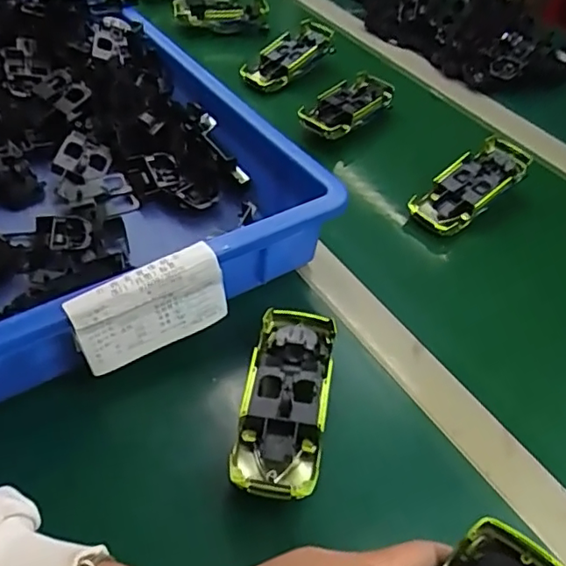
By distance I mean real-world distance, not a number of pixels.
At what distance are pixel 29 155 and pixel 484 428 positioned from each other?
450 millimetres

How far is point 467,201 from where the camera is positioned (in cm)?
55.0

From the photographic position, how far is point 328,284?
19.32 inches

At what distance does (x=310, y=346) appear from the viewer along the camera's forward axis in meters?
0.40

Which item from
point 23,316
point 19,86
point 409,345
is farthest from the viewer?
point 19,86

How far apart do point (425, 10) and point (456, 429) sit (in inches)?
26.86

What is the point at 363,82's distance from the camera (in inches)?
27.09

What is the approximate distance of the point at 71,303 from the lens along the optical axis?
34.3 cm

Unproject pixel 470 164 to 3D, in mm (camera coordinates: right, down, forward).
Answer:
(192, -121, 587)

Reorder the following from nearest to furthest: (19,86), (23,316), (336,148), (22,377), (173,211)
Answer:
1. (23,316)
2. (22,377)
3. (173,211)
4. (19,86)
5. (336,148)

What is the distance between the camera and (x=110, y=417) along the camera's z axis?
0.41 m

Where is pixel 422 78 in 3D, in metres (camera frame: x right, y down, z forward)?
(0.190, -0.278, 0.778)

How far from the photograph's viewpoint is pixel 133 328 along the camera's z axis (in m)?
0.38

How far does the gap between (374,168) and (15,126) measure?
1.389 ft

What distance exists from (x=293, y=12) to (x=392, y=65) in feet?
0.55

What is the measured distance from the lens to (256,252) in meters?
0.41

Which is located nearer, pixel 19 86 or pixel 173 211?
pixel 173 211

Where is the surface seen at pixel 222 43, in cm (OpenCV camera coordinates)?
(-8.8, -35.1, 84.0)

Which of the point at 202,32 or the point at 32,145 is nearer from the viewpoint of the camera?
the point at 32,145

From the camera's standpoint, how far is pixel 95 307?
1.149 feet

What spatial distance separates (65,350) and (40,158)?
0.23 meters

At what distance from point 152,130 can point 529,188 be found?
1.223ft
